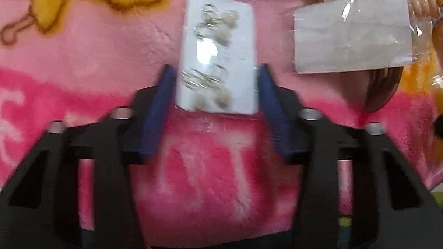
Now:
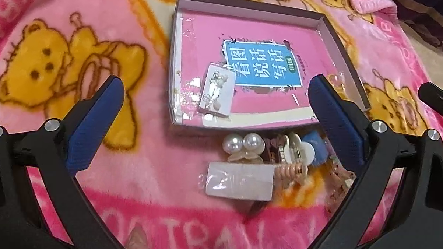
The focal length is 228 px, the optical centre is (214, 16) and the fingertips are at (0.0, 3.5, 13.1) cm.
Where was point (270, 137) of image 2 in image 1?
out of view
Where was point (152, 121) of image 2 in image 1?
out of view
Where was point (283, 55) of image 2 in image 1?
out of view
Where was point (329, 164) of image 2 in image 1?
[440, 26]
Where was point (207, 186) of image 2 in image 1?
[297, 51]
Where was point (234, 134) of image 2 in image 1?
out of view
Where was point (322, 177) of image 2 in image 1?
[434, 49]
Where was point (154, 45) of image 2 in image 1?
out of view
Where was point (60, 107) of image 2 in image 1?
out of view
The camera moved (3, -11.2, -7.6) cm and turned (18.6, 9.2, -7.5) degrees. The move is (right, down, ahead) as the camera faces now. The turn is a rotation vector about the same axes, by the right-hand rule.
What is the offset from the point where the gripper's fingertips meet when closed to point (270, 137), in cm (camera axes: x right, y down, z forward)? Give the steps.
Same point in image 1: out of view, so can't triangulate
Depth ~ 23.3 cm
Right of the camera ~ 6.5 cm
Down from the camera ~ 14.1 cm
Offset = (right, down, depth) - fingertips = (6.5, 14.1, 23.3) - (0.0, 3.5, 13.1) = (6.5, 10.6, 10.2) cm
Would closing now pinch that exact spot? no
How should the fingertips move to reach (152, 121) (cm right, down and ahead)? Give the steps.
Same point in image 1: out of view, so can't triangulate
Depth ~ 23.6 cm
Right of the camera ~ -7.3 cm
Down from the camera ~ 12.2 cm
Offset = (right, down, depth) - fingertips = (-7.3, 12.2, 23.6) - (0.0, 3.5, 13.1) = (-7.3, 8.7, 10.5) cm
Would closing now pinch that exact spot? no
